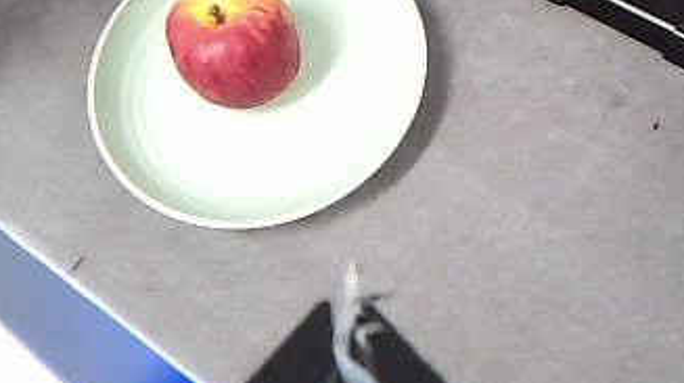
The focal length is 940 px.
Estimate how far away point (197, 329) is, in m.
0.507
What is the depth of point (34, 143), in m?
0.572
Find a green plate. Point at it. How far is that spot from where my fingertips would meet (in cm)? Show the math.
Where the fingertips would meet: at (346, 325), depth ≈ 13.4 cm
Green plate: at (335, 109), depth ≈ 54.5 cm
Forward = object depth - fingertip depth = 54.5 - 13.4 = 41.1 cm
Right of the fingertips ≈ -0.6 cm
Down from the fingertips ≈ -4.5 cm
Total distance = √(forward² + right² + down²) = √(41.1² + (-0.6)² + (-4.5)²) = 41.3 cm
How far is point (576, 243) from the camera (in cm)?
49.7
